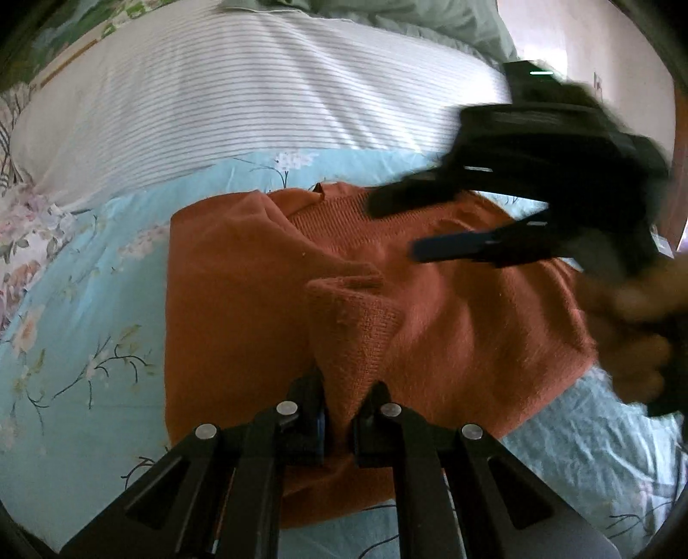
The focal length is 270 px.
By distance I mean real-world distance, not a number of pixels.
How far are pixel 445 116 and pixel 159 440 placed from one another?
596mm

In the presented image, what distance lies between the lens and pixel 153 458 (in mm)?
112

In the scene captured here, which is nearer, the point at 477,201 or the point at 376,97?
the point at 477,201

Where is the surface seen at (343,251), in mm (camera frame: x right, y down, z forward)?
(4, -33, 236)

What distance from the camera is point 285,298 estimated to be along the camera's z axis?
0.155 meters

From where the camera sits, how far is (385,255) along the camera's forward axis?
228 mm

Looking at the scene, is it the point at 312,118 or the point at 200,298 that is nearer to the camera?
the point at 200,298

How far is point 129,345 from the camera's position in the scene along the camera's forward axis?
173 mm

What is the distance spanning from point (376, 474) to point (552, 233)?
0.137 m

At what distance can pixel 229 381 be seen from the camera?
12.5 centimetres

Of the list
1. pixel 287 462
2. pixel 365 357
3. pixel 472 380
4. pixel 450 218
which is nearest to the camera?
pixel 287 462

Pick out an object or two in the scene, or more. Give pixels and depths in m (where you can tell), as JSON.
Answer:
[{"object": "white striped pillow", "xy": [241, 95], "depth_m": 0.305}, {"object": "pale blue floral bedsheet", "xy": [82, 310]}, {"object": "rust-orange knit sweater", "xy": [241, 301]}]

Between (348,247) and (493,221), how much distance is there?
0.530 ft

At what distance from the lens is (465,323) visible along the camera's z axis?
0.561ft

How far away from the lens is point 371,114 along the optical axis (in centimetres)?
37.2

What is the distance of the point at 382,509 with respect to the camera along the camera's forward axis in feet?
0.325

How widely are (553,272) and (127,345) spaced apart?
37.5 centimetres

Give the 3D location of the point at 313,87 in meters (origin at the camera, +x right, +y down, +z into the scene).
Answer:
(-0.039, -0.312, 0.326)
